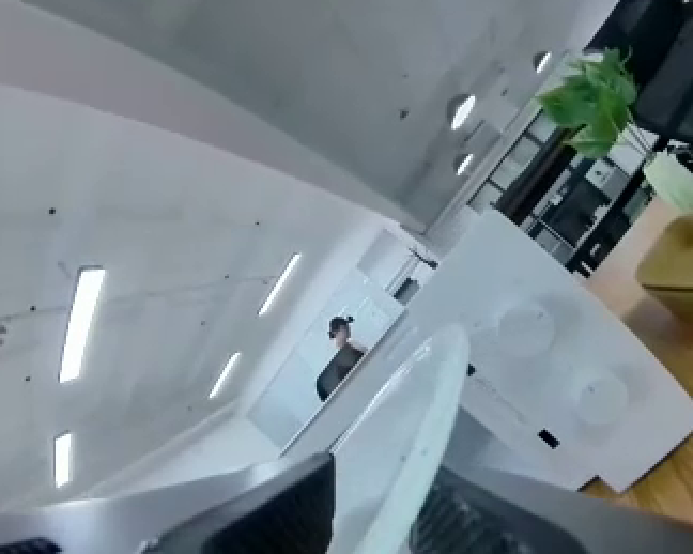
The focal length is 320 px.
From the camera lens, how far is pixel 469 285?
21.5cm

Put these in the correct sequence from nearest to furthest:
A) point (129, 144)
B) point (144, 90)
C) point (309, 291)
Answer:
point (144, 90)
point (129, 144)
point (309, 291)

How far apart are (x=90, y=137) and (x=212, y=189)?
1.213m

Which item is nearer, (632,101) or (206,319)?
(632,101)

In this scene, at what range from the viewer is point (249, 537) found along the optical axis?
6.2 centimetres

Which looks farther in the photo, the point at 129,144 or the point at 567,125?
the point at 129,144

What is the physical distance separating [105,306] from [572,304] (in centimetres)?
337.6

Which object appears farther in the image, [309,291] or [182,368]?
[309,291]

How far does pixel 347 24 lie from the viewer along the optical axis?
2317 mm

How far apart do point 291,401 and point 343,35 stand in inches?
195.95

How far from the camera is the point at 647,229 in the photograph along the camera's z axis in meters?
0.483

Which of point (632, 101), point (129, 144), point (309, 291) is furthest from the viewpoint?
point (309, 291)

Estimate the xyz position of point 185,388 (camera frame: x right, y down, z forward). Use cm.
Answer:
(-243.8, 162.6, 444.4)

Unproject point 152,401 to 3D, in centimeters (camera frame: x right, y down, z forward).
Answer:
(-269.1, 165.9, 394.9)

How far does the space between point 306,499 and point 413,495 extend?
0.033 metres

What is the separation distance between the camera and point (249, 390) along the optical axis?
217.19 inches

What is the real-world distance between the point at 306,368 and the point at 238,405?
163.0cm

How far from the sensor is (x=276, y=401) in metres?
5.226

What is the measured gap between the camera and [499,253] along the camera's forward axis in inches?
8.03

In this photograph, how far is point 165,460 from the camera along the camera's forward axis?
438.1 centimetres

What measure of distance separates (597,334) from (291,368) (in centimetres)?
536.3

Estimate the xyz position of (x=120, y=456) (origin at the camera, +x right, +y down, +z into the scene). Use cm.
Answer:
(-326.9, 248.4, 374.9)

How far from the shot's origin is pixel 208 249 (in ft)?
10.912
